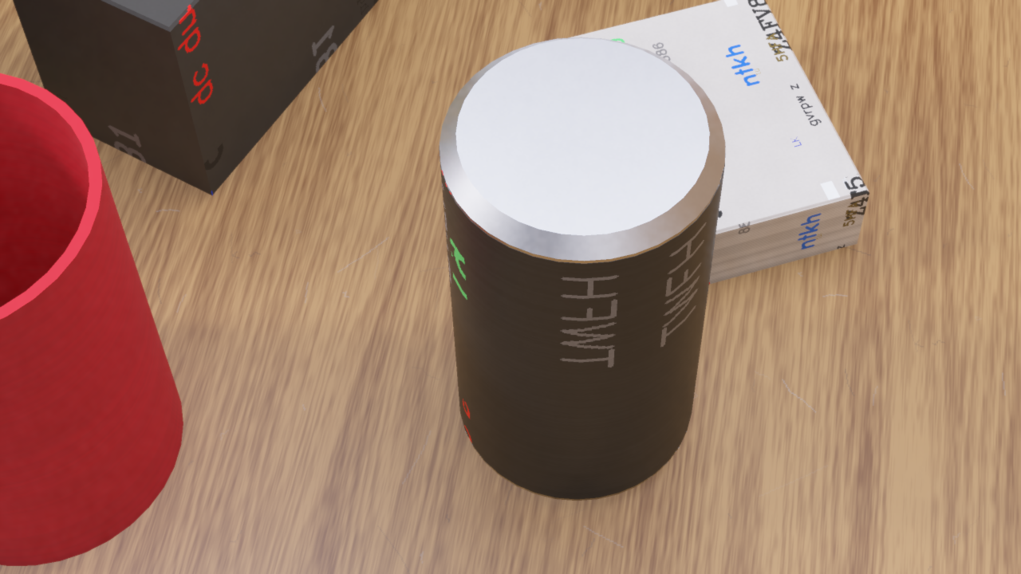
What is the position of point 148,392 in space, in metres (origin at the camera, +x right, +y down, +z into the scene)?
(-0.095, 0.028, 0.464)

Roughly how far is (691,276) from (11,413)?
164mm

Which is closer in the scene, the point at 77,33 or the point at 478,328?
the point at 478,328

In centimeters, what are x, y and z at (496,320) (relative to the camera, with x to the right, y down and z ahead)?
(-0.3, 0.8, 42.2)

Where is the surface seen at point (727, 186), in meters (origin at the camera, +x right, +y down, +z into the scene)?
(0.063, -0.029, 0.515)

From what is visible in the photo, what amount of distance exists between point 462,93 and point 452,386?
0.120m

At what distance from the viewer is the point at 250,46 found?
20.88 inches

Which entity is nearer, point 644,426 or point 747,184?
point 644,426

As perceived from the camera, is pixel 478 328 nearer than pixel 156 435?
Yes

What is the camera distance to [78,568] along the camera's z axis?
479mm

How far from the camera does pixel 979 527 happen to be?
1.580ft

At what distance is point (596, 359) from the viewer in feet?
1.390

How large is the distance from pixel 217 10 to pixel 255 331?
9.4 centimetres

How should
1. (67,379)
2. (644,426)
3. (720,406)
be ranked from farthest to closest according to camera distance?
1. (720,406)
2. (644,426)
3. (67,379)

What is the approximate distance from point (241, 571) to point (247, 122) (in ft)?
0.481

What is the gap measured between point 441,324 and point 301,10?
11.0 cm

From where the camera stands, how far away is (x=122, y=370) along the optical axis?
44.3 cm

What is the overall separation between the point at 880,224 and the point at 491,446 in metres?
0.147

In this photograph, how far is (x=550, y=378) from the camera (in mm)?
432

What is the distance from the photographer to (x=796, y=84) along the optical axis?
0.536 meters

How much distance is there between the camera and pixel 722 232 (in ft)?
1.662

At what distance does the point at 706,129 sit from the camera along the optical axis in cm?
40.5

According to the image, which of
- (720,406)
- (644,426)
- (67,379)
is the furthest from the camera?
(720,406)
